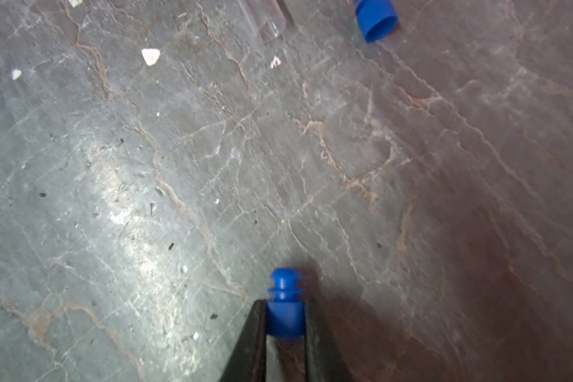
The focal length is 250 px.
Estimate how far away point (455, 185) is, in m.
0.11
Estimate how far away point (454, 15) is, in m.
0.12
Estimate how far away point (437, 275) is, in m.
0.11
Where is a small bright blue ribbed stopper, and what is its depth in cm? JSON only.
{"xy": [285, 315], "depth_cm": 8.7}
